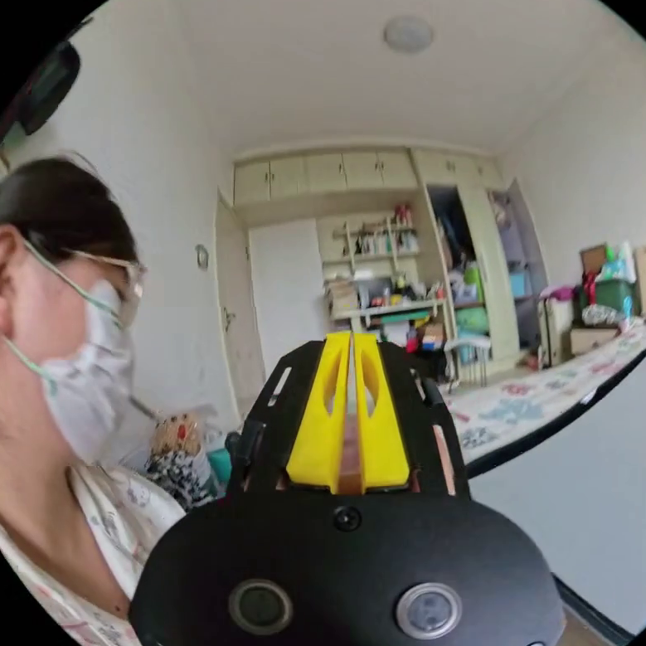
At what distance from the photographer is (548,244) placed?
2192mm

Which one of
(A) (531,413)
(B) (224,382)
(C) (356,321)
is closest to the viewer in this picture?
(A) (531,413)

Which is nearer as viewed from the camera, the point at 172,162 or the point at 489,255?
the point at 172,162

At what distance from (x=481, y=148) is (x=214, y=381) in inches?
197.33

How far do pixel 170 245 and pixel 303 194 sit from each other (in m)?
2.022

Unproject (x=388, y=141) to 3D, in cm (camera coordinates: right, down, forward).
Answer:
(89.4, -272.8, 280.2)

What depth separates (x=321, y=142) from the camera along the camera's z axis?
285.0 centimetres

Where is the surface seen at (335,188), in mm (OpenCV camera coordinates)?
(136, -1864, 2955)

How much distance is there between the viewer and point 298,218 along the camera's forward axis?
11.695ft

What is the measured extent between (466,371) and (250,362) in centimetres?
288.4

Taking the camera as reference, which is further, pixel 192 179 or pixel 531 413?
pixel 192 179

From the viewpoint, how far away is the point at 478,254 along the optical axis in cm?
272.9

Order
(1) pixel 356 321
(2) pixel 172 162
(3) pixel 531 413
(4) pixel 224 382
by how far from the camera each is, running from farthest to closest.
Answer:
(1) pixel 356 321 → (4) pixel 224 382 → (2) pixel 172 162 → (3) pixel 531 413

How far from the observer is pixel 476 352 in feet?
9.173

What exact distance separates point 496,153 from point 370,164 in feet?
7.641

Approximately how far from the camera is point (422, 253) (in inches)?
127.83

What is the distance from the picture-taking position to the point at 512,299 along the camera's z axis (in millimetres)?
2661

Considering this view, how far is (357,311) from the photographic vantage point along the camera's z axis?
284.8cm

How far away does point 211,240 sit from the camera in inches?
90.50

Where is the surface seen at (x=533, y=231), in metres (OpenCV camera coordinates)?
(3.034, -1.417, 2.389)

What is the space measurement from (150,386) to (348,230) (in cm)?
324.5

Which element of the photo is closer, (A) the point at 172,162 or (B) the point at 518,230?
(A) the point at 172,162

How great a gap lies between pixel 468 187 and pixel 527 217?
1.027 m
